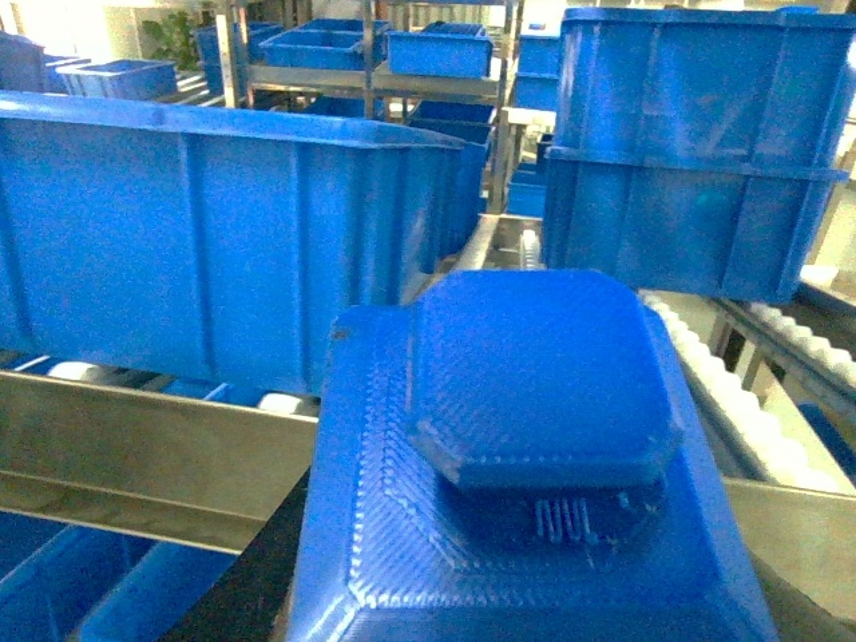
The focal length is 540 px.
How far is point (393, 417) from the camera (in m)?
0.068
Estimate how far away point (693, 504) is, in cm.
6.3
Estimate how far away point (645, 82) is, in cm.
63.2
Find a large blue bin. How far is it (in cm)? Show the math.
Location: (191, 241)
Edge pixels: (211, 380), (232, 110)
Span in pixels = √((232 − 211)² + (380 − 110)²) = 271 px
Actual span ≈ 16.7 cm
Depth = focal length × actual span ÷ span in pixels = 540 × 16.7 ÷ 271 = 33.3 cm
